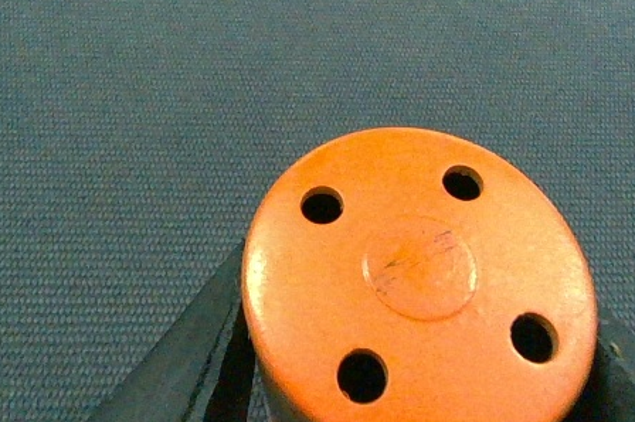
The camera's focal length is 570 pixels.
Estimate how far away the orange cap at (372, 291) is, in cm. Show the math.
True size ≈ 4.5 cm
Edges: (244, 291), (593, 291)
Apparent size = 593 - 244 = 349 px
Depth = focal length * true size / apparent size = 570 * 4.5 / 349 = 7.3 cm
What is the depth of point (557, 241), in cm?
7.6
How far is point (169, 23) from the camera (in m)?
0.21
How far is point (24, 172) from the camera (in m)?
0.17
